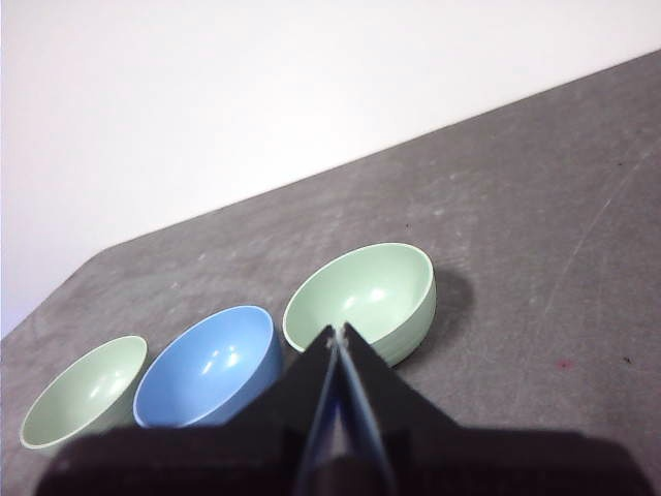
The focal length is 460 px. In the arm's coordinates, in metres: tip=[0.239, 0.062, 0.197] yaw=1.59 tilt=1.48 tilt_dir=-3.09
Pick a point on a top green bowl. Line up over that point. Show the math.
Top green bowl: at (377, 288)
Where the gripper would land: below the image
Error right in the image ≈ -0.021 m
Error up in the image ≈ 0.255 m
Image right, in the arm's axes = (cos(yaw), sin(yaw)) = (cos(1.59), sin(1.59)) = (-0.019, 1.000)
Image up, in the arm's axes = (-sin(yaw), cos(yaw)) = (-1.000, -0.019)
Move = error right × image right + error up × image up = -0.021 × (-0.019, 1.000) + 0.255 × (-1.000, -0.019) = (-0.255, -0.026) m
Goal = tip + move = (0.239, 0.062) + (-0.255, -0.026) = (-0.016, 0.036) m
Distance to move = √((-0.255)² + (-0.026)²) = 0.256 m
Lined up before the move (within 0.02 m)? 0.256 ≥ 0.02, so no
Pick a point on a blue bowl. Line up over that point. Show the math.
Blue bowl: at (219, 366)
Where the gripper would land: below the image
Error right in the image ≈ -0.195 m
Error up in the image ≈ 0.251 m
Image right, in the arm's axes = (cos(yaw), sin(yaw)) = (cos(1.59), sin(1.59)) = (-0.019, 1.000)
Image up, in the arm's axes = (-sin(yaw), cos(yaw)) = (-1.000, -0.019)
Move = error right × image right + error up × image up = -0.195 × (-0.019, 1.000) + 0.251 × (-1.000, -0.019) = (-0.247, -0.200) m
Goal = tip + move = (0.239, 0.062) + (-0.247, -0.200) = (-0.008, -0.138) m
Distance to move = √((-0.247)² + (-0.200)²) = 0.318 m
Lined up before the move (within 0.02 m)? 0.318 ≥ 0.02, so no
